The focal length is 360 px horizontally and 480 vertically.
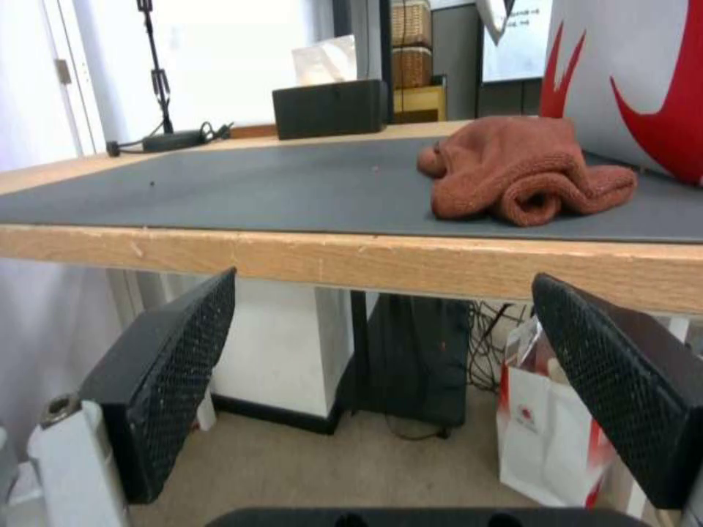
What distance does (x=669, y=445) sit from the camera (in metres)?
0.069

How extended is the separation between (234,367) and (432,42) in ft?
7.107

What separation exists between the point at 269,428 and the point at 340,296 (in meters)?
0.423

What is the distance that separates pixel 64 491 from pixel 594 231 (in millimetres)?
234

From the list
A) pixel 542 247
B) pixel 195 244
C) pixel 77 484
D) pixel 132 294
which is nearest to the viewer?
pixel 77 484

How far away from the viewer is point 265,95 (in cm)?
94.6

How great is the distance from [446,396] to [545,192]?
1.005 m

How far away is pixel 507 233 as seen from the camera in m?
0.208

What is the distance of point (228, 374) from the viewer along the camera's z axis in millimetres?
1261

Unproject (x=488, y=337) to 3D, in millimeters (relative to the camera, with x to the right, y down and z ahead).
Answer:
(541, 213, 1394)

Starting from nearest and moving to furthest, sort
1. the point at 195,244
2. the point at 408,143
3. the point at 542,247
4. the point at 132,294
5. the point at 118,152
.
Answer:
the point at 542,247 < the point at 195,244 < the point at 408,143 < the point at 118,152 < the point at 132,294

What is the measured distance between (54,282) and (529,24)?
241.1 centimetres

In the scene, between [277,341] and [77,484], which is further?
[277,341]

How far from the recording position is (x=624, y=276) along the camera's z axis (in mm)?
179

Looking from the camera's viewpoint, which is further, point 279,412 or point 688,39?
point 279,412

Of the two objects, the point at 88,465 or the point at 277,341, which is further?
the point at 277,341

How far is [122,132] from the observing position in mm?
1120

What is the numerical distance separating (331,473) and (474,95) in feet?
7.344

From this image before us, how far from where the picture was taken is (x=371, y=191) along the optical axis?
12.50 inches

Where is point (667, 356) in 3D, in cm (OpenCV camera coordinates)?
(6.9, 1.5, 7.7)

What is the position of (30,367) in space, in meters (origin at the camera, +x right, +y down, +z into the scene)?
(-0.817, 0.194, 0.901)

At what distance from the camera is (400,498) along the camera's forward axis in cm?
96.4

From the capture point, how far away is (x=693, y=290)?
17.0 centimetres
